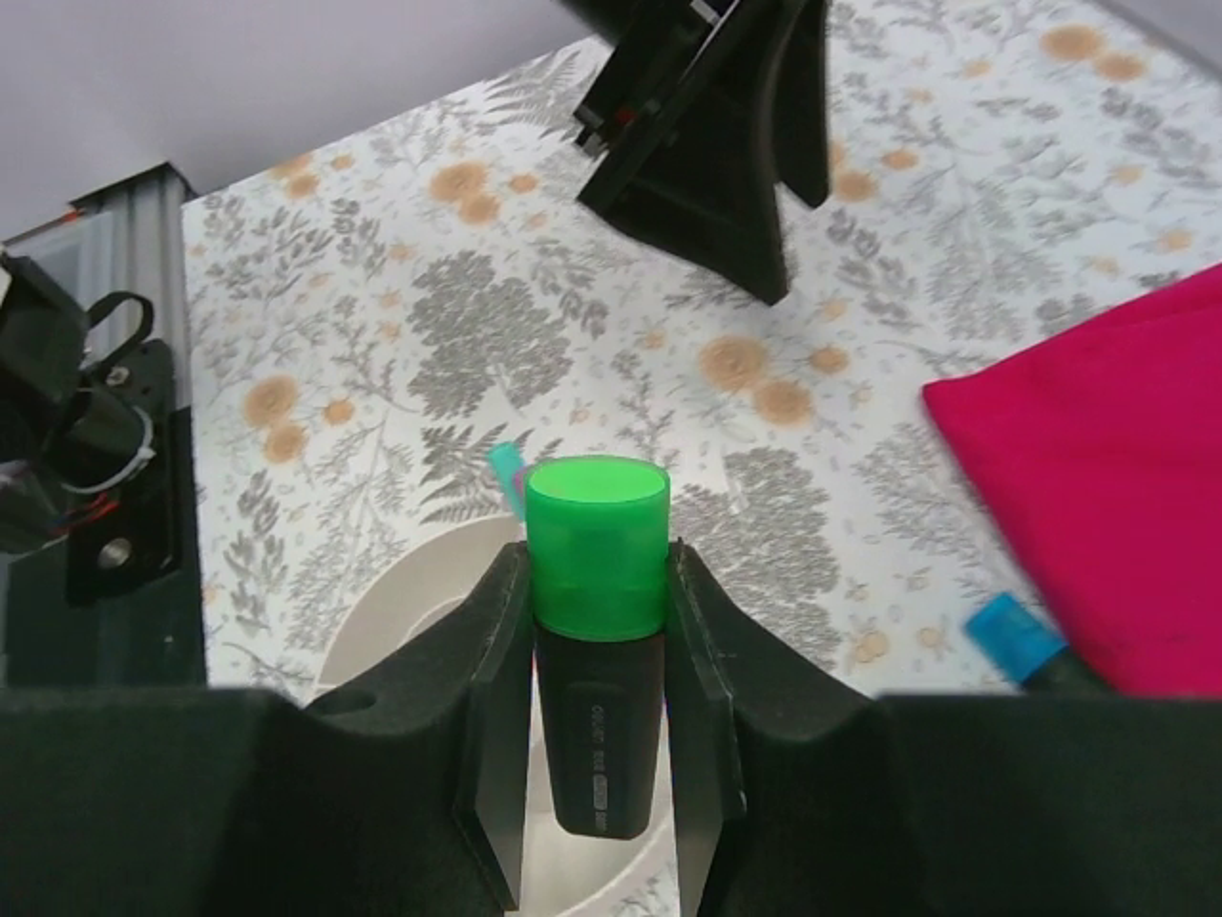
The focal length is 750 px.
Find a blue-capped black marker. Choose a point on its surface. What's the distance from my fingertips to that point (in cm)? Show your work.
Where the fingertips would meet: pixel (604, 563), depth ~ 14.9 cm
Blue-capped black marker: pixel (1020, 644), depth ~ 31.7 cm
Ahead = object depth - fingertip depth = 31.7 - 14.9 = 16.8 cm
Right of the fingertips ~ 17.5 cm
Down from the fingertips ~ 5.7 cm
Straight-line distance = sqrt(ahead**2 + right**2 + down**2) = sqrt(16.8**2 + 17.5**2 + 5.7**2) = 24.9 cm
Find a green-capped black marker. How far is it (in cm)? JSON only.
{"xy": [596, 507], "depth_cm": 12.2}
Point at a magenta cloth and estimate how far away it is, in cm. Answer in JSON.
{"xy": [1083, 438], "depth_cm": 35.0}
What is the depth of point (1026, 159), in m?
0.475
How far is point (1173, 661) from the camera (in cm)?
29.9
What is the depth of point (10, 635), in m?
0.442
